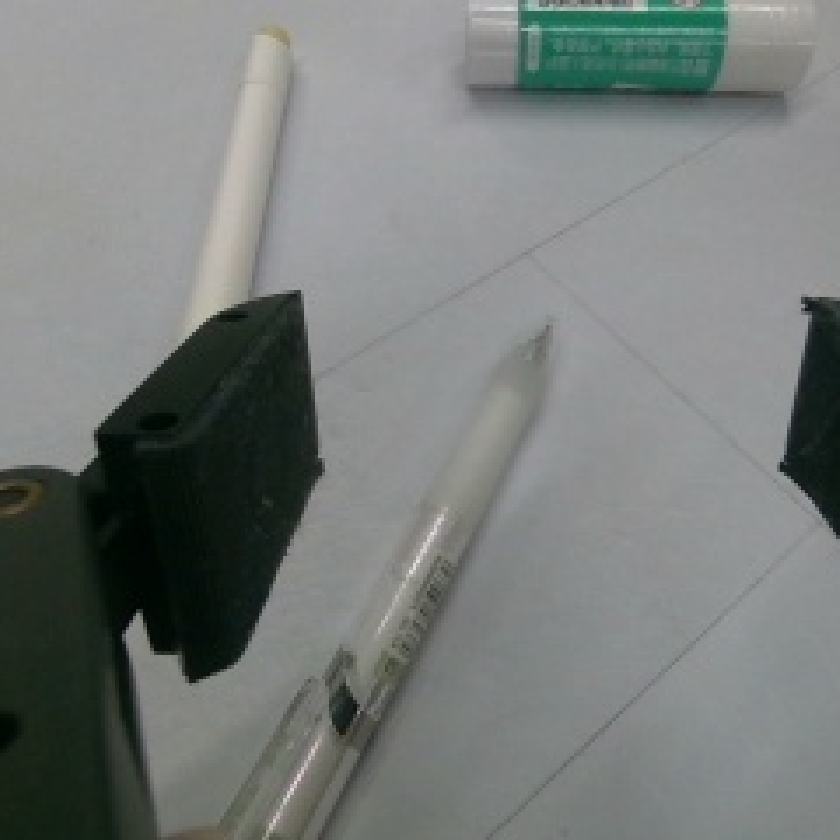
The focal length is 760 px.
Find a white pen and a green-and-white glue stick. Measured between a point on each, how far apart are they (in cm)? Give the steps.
White pen: pixel (239, 187), depth ≈ 18.7 cm
Green-and-white glue stick: pixel (645, 43), depth ≈ 20.5 cm
Offset across the image ≈ 11.3 cm
Depth offset = 20.5 - 18.7 = 1.8 cm
Total distance = sqrt(offset across the image^2 + depth offset^2) = sqrt(11.3^2 + 1.8^2) = 11.4 cm
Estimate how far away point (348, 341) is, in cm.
17.4
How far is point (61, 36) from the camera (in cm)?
22.6
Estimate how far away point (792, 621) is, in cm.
14.5
